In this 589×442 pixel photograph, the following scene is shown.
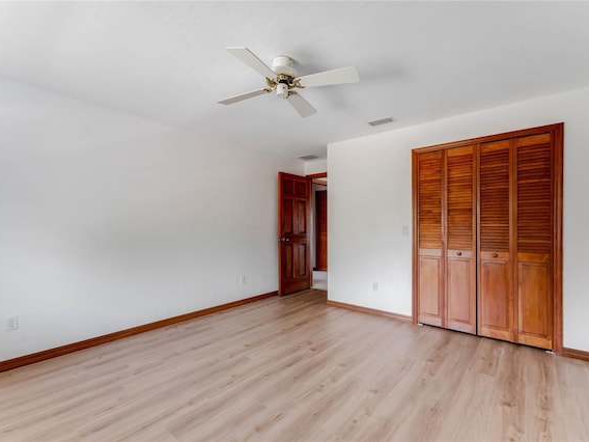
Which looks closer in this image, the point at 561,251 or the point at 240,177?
the point at 561,251

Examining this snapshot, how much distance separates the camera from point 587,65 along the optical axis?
2.29 meters

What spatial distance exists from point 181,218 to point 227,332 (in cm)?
156

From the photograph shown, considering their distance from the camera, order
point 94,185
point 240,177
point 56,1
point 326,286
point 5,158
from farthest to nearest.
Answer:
point 326,286 > point 240,177 > point 94,185 > point 5,158 > point 56,1

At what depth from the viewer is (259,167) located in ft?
16.0

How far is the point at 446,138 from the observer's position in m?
3.44

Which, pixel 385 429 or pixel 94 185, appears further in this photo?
pixel 94 185

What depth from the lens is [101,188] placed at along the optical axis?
10.1 feet

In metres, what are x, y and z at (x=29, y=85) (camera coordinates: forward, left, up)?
(2.62, 2.40, 1.22)

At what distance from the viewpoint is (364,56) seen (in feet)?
7.11

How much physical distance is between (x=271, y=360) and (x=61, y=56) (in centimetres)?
300

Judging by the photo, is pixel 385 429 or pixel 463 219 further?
pixel 463 219

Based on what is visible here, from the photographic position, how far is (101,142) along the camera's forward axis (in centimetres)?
308

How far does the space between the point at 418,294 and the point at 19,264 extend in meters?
4.14

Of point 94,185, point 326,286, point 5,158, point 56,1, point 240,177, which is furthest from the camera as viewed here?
point 326,286

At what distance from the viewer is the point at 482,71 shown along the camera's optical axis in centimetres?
236

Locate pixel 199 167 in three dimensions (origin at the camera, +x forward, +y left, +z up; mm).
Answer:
(3995, 1309, 736)

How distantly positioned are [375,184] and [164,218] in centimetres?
281

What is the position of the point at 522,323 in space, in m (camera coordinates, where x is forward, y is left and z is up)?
(2.92, -2.29, -1.03)

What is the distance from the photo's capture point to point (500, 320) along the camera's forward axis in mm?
3047

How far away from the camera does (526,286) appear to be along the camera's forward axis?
291 centimetres

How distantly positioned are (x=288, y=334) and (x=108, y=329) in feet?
6.37

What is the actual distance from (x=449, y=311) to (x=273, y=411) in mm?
2432
